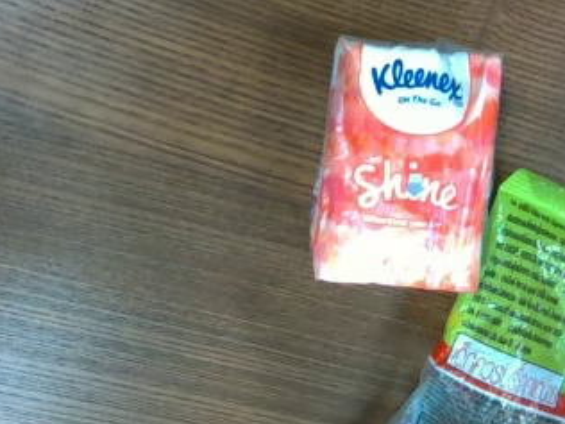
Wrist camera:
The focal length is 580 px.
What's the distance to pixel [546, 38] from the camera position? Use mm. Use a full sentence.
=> The distance between the lens and pixel [546, 38] is 201 millimetres.
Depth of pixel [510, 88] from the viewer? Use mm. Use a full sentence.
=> The estimated depth of pixel [510, 88] from the camera is 204 millimetres.
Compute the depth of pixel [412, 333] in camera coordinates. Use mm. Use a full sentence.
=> From where the picture was taken, pixel [412, 333] is about 221 millimetres away.
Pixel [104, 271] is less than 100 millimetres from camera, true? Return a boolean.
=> False
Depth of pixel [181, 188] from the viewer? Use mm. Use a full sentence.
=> Relative to the camera, pixel [181, 188] sits at a depth of 208 millimetres.
